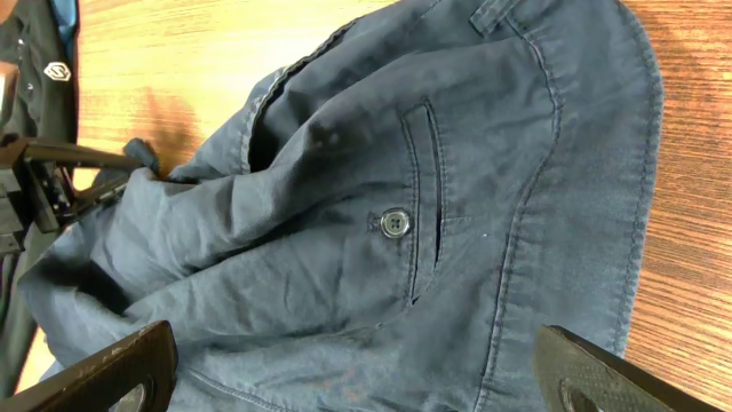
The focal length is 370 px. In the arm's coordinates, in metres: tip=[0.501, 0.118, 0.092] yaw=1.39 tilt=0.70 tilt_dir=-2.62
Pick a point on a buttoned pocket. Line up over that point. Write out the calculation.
Buttoned pocket: at (397, 221)
Where the gripper would land: (457, 293)
Gap right in the picture ≈ -0.034 m
Gap up in the picture ≈ 0.035 m
Picture right, in the arm's axes = (cos(yaw), sin(yaw)) = (cos(1.39), sin(1.39)) = (0.180, 0.984)
Picture up, in the arm's axes = (-sin(yaw), cos(yaw)) = (-0.984, 0.180)
Move = gap right × picture right + gap up × picture up = -0.034 × (0.180, 0.984) + 0.035 × (-0.984, 0.180) = (-0.041, -0.027) m
Goal = tip + move = (0.501, 0.118) + (-0.041, -0.027) = (0.460, 0.091) m
Distance to move = √((-0.041)² + (-0.027)²) = 0.049 m
Lined up before the move (within 0.02 m)? 0.049 ≥ 0.02, so no
